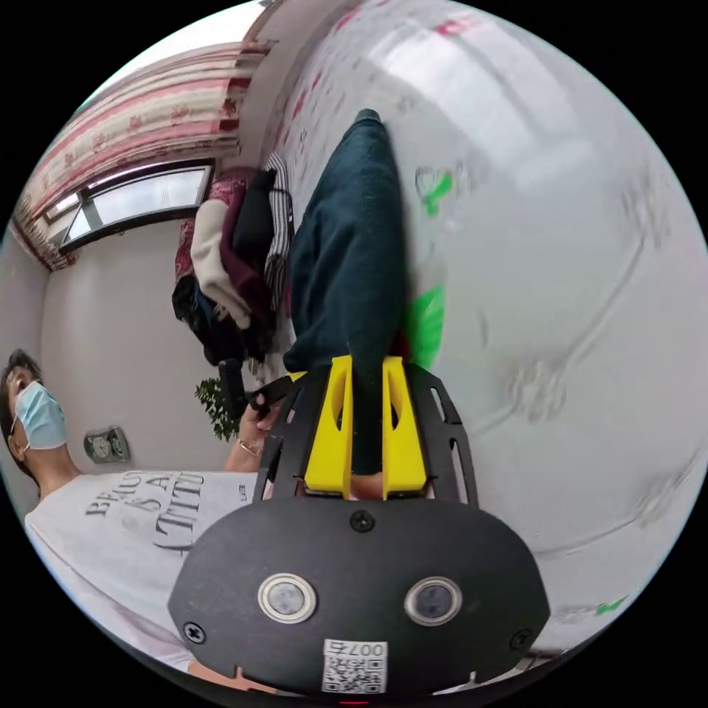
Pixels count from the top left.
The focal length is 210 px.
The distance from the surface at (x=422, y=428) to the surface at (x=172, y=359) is 1.72 m.
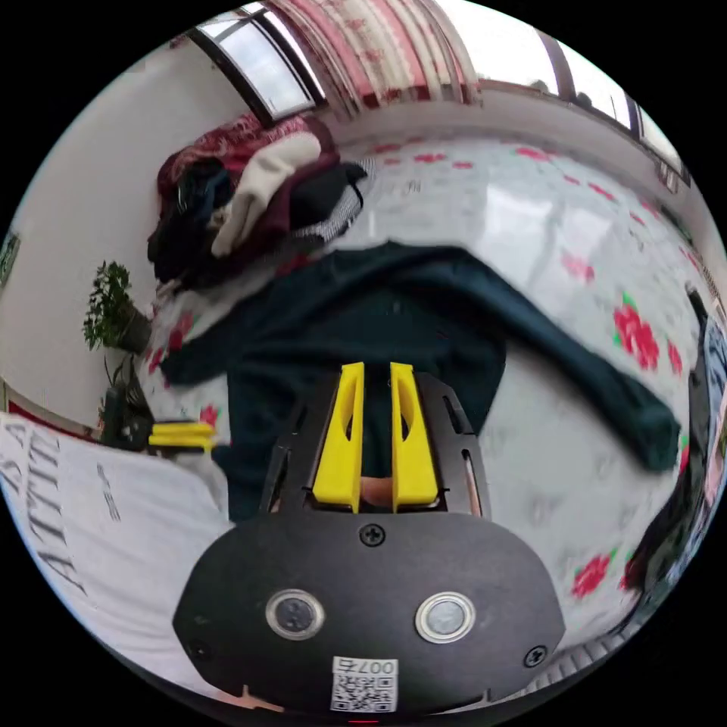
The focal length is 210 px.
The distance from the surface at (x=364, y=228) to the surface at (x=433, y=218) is 0.16 m.
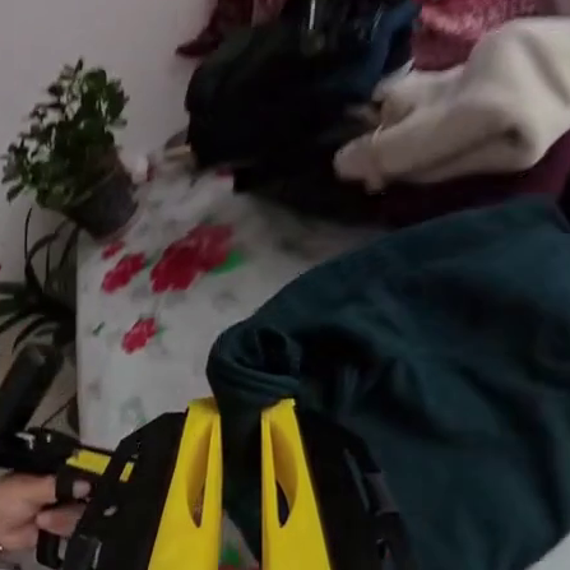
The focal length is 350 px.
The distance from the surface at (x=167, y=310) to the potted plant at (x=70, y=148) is 0.51 m.
